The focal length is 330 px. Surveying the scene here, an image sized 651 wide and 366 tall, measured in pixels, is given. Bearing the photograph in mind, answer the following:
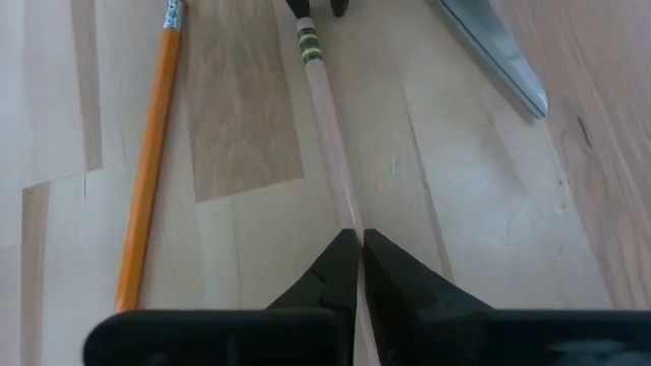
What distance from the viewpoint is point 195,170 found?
136mm

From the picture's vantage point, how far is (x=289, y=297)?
0.063 m

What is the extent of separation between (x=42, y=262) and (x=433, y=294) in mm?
165

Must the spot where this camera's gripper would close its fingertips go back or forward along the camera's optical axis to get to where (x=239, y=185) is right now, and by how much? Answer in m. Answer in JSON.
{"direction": "forward", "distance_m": 0.022}

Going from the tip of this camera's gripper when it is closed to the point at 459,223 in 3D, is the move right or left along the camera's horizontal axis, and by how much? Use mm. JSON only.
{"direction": "right", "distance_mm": 35}

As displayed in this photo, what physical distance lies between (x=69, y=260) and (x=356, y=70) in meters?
0.145

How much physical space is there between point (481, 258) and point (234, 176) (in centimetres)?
9.5

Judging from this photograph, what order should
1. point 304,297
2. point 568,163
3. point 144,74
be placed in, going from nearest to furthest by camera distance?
1. point 304,297
2. point 568,163
3. point 144,74

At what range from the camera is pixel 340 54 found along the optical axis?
5.21 inches

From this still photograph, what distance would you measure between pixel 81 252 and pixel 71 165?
4.1 centimetres

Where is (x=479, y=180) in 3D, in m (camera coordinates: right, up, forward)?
(0.053, 0.002, 0.114)

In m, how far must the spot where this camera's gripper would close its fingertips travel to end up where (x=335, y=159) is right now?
0.033

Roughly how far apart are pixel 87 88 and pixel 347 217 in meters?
0.138

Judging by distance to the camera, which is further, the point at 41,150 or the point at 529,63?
the point at 41,150

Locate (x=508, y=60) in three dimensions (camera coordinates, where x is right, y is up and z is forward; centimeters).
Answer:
(6.5, 4.5, 11.7)

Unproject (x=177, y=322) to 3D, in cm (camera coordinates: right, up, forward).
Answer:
(-1.6, -1.5, 3.5)

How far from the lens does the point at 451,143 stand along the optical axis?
118mm

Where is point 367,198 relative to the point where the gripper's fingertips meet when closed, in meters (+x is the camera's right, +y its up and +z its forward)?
(0.005, 0.014, 0.011)

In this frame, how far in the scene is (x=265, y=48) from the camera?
0.458 feet

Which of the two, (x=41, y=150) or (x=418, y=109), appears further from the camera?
(x=41, y=150)

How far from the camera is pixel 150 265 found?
0.133 metres

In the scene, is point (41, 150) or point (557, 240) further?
point (41, 150)

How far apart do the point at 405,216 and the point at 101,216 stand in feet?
0.417

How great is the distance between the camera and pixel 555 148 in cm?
11.0

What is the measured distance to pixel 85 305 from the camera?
135 mm

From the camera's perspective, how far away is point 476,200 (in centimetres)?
11.3

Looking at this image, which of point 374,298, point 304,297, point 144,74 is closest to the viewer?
point 304,297
